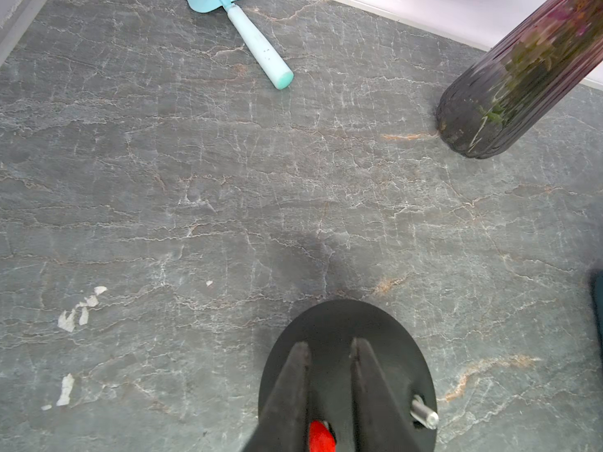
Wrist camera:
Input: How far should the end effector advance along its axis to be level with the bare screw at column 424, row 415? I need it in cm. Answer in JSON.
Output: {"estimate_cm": 1.9}
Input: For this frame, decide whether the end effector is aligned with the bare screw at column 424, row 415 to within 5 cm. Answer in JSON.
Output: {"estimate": false}
